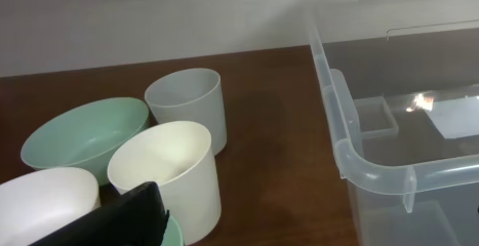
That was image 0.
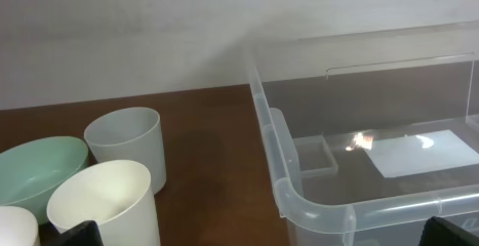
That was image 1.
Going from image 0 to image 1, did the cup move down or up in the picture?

down

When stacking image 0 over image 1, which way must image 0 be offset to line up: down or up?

down

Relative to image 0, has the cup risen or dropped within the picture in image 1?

dropped

